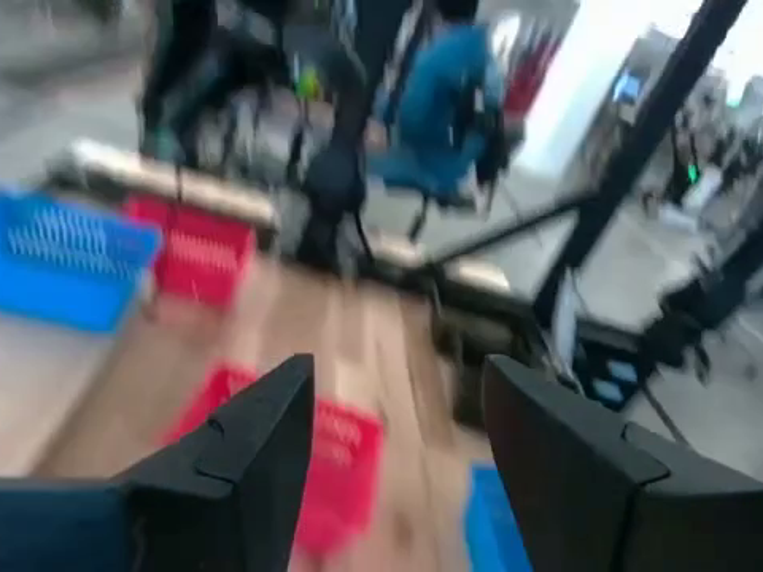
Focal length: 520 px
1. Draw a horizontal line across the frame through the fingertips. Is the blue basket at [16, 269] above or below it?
Above.
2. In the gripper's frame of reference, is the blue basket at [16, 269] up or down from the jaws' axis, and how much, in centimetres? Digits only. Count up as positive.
-6.6
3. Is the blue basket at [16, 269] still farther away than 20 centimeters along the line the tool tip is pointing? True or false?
True.
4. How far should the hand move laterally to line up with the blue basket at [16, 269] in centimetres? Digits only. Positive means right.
-28.4
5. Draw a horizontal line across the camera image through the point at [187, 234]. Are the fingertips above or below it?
Below.
